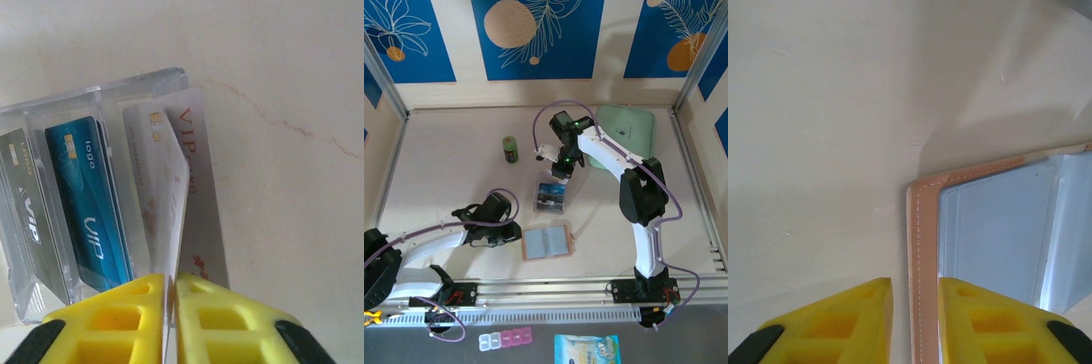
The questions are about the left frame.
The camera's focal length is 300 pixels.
* **the blue card at pixel 87,204 vertical displacement from TCP boresight, wrist camera:** 0.5 cm up.
* **end effector tip to the dark card at pixel 23,196 distance:** 9.7 cm.
* **measured depth of the blue card at pixel 87,204:** 12.9 cm.
